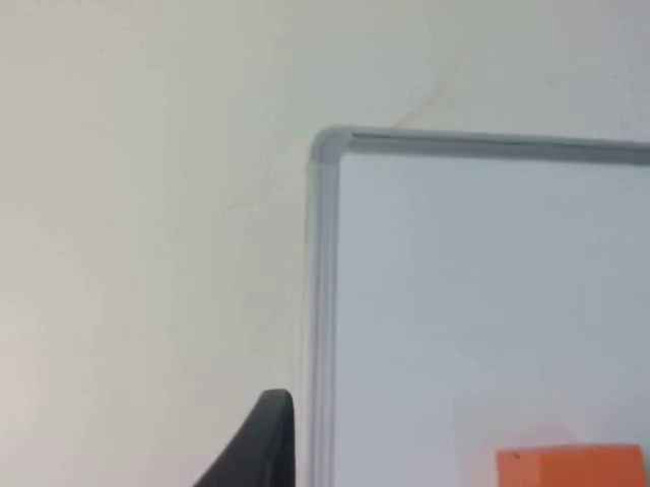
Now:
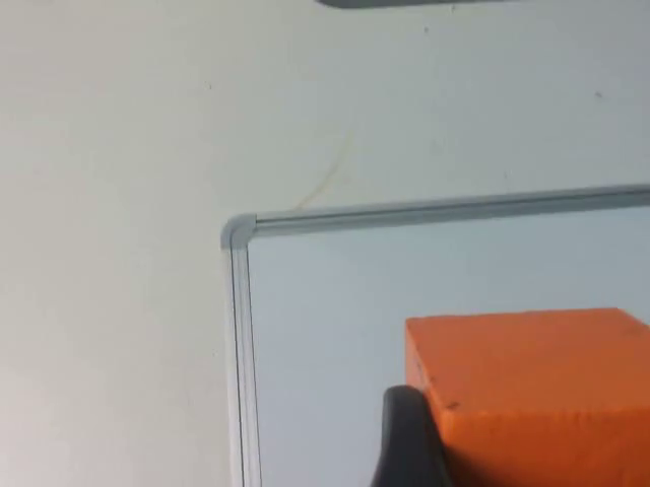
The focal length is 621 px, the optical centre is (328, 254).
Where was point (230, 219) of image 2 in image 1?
[324, 128]
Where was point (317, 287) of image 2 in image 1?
[415, 218]
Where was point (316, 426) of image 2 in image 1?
[406, 370]
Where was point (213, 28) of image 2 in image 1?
out of view
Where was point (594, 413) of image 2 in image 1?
out of view
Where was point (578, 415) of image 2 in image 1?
out of view
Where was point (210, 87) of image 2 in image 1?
out of view
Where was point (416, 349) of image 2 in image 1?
moved
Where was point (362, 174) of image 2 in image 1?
[471, 97]
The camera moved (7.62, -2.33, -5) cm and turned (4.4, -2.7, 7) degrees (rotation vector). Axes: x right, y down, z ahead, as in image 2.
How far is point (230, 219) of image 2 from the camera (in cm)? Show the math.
Match in image 1: (324, 128)
Lens distortion: small
Without the rotation = (324, 128) rotated by (-4.4, 2.7, -7) degrees = (341, 176)
Shift in x = 341 - 230 = 111 px
Pixels from centre = 341 - 328 = 13 px
Depth = (focal length * move right - pixels from centre * move ahead) / shift = (621 * 7.62 - 13 * (-5)) / 111 = (4732.02 - (-65)) / 111 = 4797.02 / 111 = 43.2 cm
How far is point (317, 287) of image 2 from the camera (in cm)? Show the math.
Match in image 1: (415, 218)
Lens distortion: small
Without the rotation = (415, 218) rotated by (-4.4, 2.7, -7) degrees = (443, 253)
Shift in x = 443 - 317 = 126 px
Pixels from centre = 443 - 328 = 115 px
Depth = (focal length * move right - pixels from centre * move ahead) / shift = (621 * 7.62 - 115 * (-5)) / 126 = (4732.02 - (-575)) / 126 = 5307.02 / 126 = 42.1 cm
